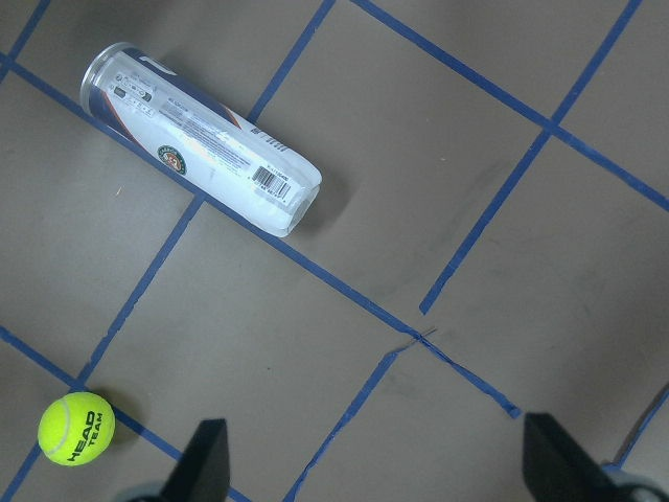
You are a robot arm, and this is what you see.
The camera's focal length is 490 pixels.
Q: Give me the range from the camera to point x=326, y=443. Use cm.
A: approximately 47.9 centimeters
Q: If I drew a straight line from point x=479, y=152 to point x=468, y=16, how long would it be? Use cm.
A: approximately 12.9 centimeters
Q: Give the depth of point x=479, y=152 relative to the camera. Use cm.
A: approximately 46.4 centimeters
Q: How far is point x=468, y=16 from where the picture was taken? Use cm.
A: approximately 46.1 centimeters
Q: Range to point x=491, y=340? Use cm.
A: approximately 46.9 centimeters
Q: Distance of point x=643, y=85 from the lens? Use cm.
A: approximately 45.6 centimeters
